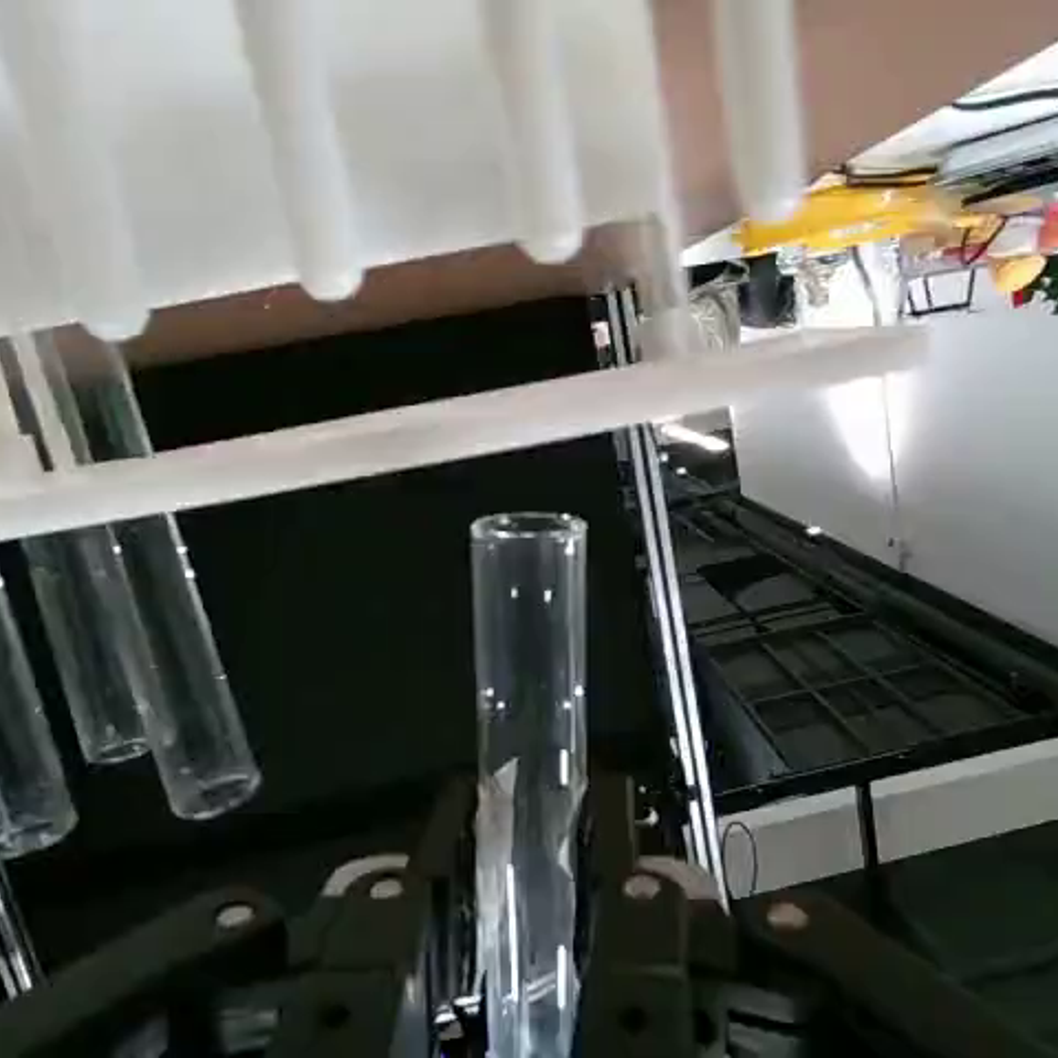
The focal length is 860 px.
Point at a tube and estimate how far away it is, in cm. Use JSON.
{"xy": [530, 556], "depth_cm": 13.6}
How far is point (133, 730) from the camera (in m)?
0.166
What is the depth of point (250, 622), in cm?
135.2
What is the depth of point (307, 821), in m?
1.408
